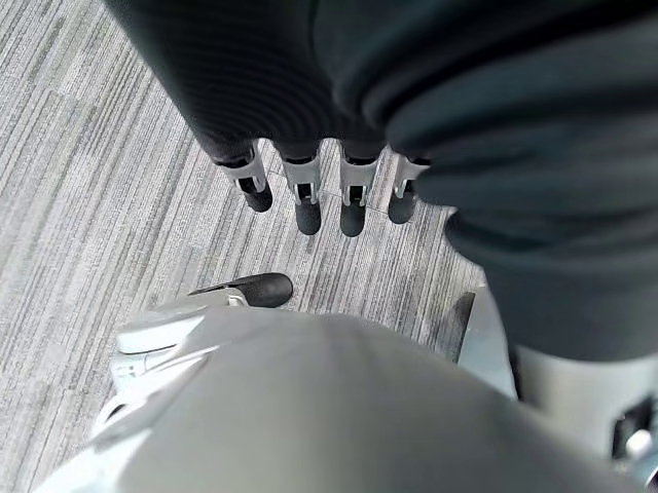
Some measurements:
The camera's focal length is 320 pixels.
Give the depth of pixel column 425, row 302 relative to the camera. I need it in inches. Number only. 22.6
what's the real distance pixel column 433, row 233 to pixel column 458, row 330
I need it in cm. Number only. 18.1
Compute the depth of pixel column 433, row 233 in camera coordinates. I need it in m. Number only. 0.587
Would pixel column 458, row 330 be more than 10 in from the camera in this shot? Yes.
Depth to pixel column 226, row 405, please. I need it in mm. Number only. 120
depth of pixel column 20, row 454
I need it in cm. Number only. 41.5
